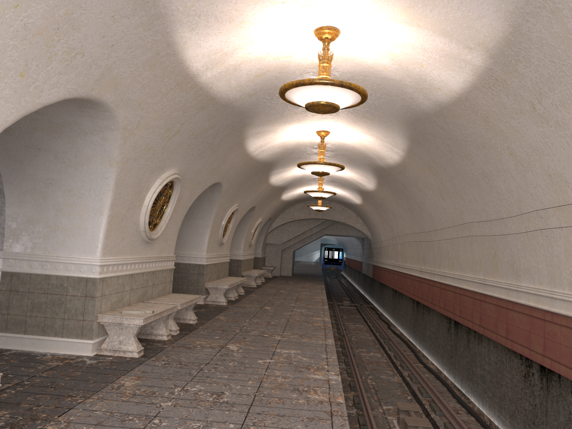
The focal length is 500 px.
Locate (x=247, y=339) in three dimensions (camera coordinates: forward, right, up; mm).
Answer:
(8015, -628, -2020)

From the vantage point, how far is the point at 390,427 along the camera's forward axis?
303 inches

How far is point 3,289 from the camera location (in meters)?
6.37

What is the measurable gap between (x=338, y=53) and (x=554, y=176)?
2916 mm

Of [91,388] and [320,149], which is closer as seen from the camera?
[91,388]

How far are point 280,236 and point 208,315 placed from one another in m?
15.4

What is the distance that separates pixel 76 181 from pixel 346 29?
377 centimetres

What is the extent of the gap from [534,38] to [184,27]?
3.19 m

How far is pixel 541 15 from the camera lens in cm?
393

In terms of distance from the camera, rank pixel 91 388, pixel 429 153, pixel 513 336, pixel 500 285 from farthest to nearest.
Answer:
pixel 429 153
pixel 500 285
pixel 513 336
pixel 91 388

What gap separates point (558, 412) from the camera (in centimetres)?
581

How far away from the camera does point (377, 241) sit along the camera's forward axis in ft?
73.6

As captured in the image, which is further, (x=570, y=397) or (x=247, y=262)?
(x=247, y=262)

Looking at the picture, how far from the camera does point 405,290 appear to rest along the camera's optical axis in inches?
613

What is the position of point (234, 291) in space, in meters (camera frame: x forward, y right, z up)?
(14.02, -1.46, -2.19)

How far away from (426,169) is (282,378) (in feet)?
17.9

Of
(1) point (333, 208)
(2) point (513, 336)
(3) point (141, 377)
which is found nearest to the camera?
(3) point (141, 377)

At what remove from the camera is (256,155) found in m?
11.2

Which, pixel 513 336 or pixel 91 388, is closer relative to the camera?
pixel 91 388

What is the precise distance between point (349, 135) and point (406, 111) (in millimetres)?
2829

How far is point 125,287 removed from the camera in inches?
284

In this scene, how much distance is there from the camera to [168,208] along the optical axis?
8462 mm

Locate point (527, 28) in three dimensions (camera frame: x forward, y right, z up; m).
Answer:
(4.18, 2.03, 1.57)
